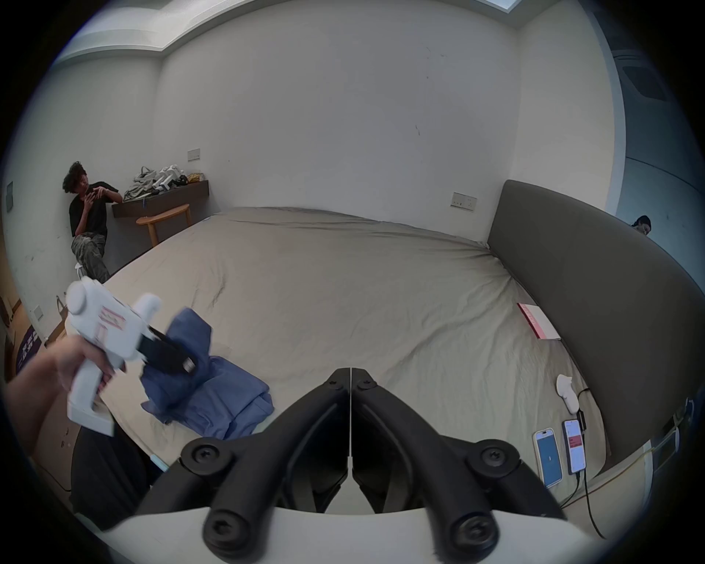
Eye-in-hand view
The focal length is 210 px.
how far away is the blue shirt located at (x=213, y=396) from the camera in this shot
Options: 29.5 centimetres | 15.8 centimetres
29.5 centimetres
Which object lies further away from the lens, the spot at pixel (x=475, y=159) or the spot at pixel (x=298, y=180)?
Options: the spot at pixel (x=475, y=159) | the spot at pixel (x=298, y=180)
the spot at pixel (x=298, y=180)
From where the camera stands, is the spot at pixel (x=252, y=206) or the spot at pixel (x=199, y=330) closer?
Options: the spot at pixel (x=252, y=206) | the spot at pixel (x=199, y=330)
the spot at pixel (x=199, y=330)
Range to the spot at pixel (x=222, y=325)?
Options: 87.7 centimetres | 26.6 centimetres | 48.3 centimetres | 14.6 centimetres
48.3 centimetres
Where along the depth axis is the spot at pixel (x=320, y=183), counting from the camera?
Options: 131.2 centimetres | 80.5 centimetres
131.2 centimetres
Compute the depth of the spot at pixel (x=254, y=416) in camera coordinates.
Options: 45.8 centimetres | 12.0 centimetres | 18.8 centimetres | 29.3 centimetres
29.3 centimetres
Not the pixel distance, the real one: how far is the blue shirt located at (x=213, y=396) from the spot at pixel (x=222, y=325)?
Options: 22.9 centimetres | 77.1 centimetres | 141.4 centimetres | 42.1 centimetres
22.9 centimetres
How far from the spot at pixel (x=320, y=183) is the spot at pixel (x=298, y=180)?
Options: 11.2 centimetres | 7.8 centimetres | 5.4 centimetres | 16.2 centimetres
16.2 centimetres
